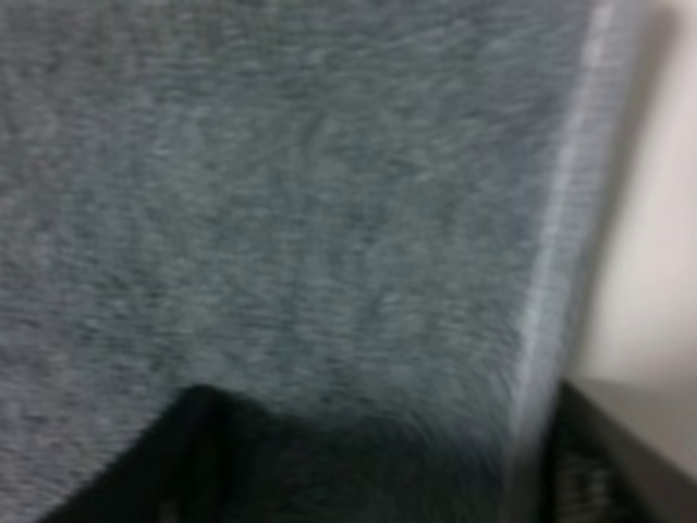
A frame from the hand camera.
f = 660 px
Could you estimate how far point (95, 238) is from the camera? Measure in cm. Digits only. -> 10.2
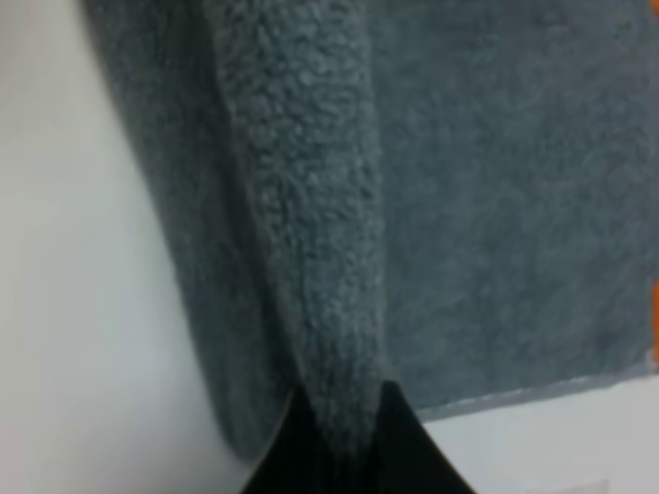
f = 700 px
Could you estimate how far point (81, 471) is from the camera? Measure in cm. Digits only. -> 25.1
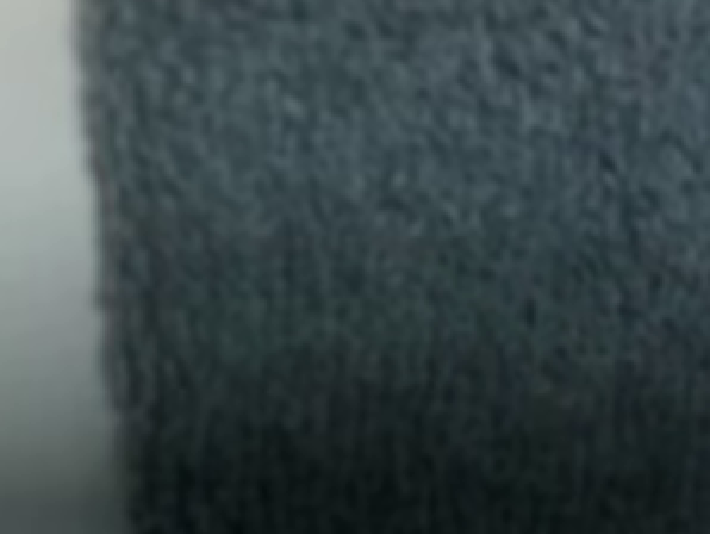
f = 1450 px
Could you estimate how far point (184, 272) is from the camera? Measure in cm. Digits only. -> 9.9
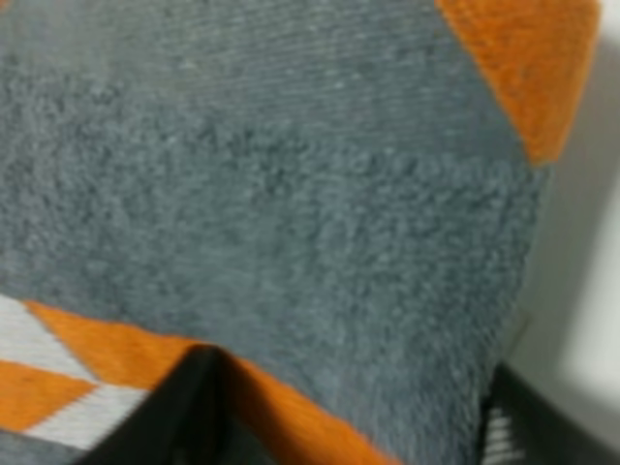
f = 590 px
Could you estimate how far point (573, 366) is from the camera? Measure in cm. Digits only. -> 11.7
